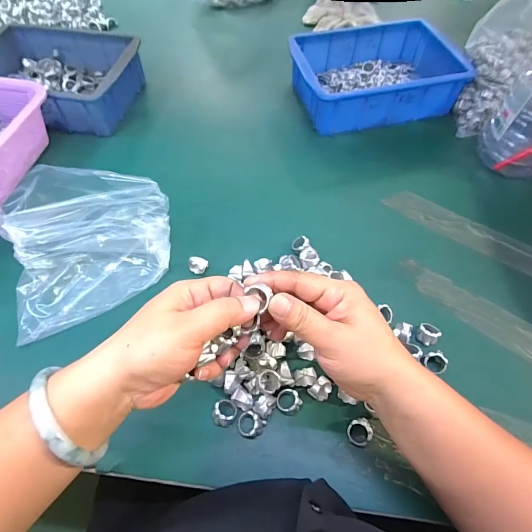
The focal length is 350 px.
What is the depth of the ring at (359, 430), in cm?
31.7
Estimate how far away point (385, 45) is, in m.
0.53
